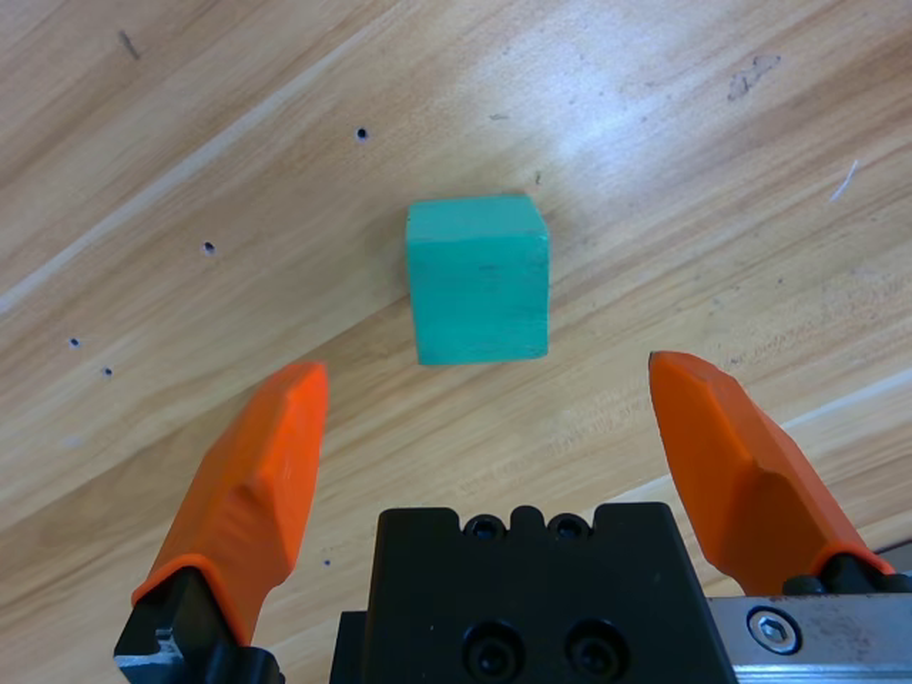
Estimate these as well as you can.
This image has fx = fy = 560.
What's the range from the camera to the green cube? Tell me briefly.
Roughly 6.3 in from the viewpoint.
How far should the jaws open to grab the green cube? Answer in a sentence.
I'd say 1.6 in.
